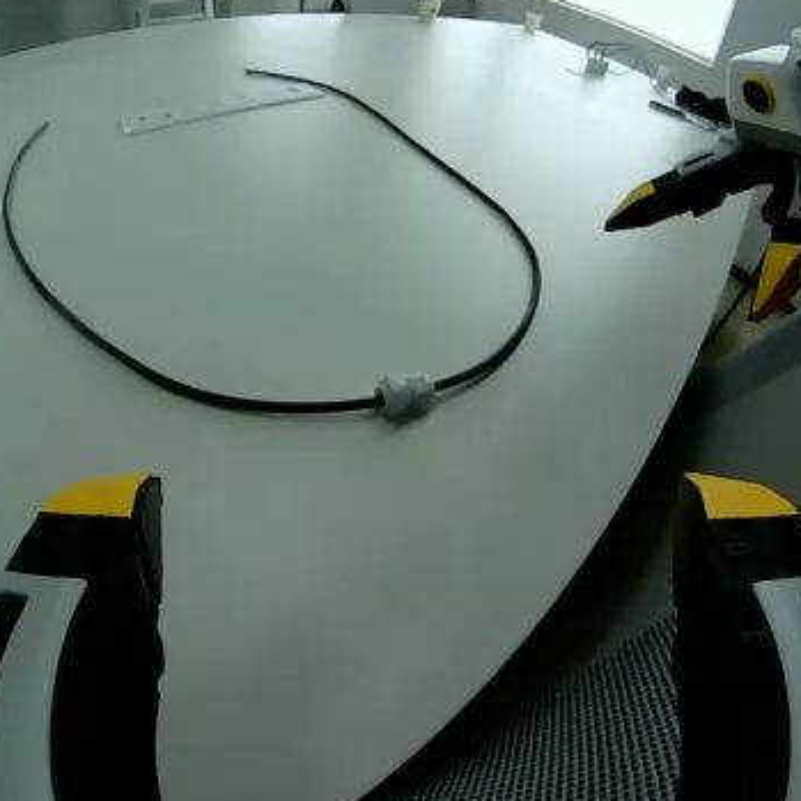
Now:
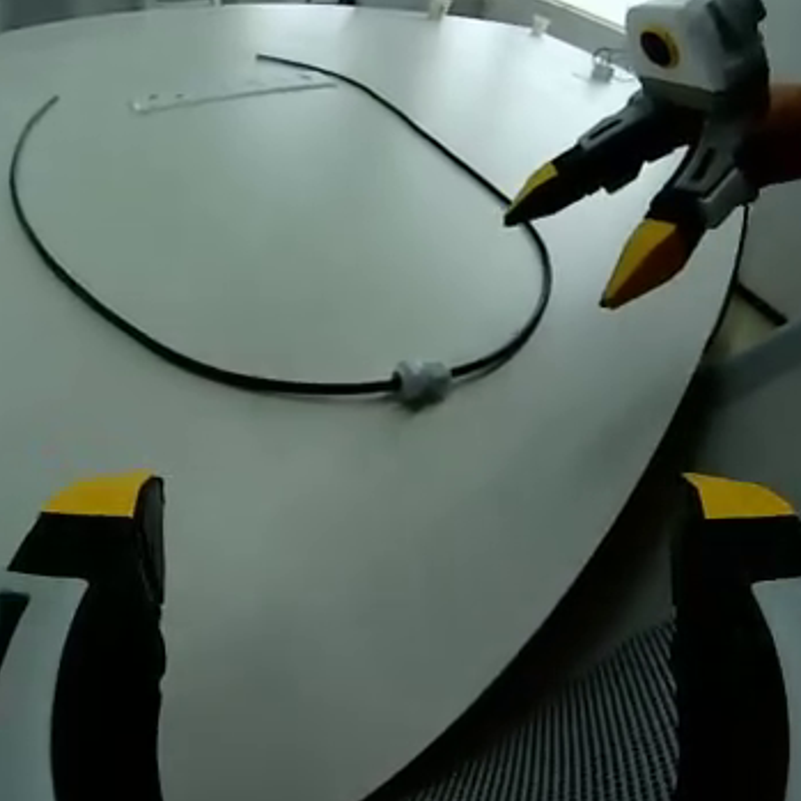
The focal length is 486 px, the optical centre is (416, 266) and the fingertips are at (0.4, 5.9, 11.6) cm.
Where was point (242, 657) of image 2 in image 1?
[238, 668]
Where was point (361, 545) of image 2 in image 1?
[348, 559]
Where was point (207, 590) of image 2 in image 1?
[203, 605]
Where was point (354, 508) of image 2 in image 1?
[341, 523]
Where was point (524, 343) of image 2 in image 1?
[512, 351]
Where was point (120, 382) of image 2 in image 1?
[111, 405]
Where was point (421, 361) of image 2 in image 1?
[403, 377]
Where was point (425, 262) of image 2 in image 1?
[415, 274]
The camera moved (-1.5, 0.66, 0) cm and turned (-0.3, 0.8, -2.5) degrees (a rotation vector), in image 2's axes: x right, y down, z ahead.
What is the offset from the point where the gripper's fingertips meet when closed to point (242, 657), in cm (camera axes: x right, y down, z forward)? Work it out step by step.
In image 1: (238, 668)
Lens distortion: too large to triangulate
Depth: about 13.8 cm
Right of the camera: about -7.0 cm
Down from the camera: about 15.7 cm
From the fingertips = (right, down, depth) - fingertips = (-7.0, 15.7, 13.8) - (0.4, 5.9, 11.6) = (-7.4, 9.8, 2.2) cm
Between the fingers? no
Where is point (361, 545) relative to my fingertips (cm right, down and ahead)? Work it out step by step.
In image 1: (348, 559)
Lens distortion: too large to triangulate
Depth: about 19.4 cm
Right of the camera: about -2.5 cm
Down from the camera: about 12.7 cm
From the fingertips = (right, down, depth) - fingertips = (-2.5, 12.7, 19.4) - (0.4, 5.9, 11.6) = (-2.9, 6.8, 7.8) cm
Between the fingers? no
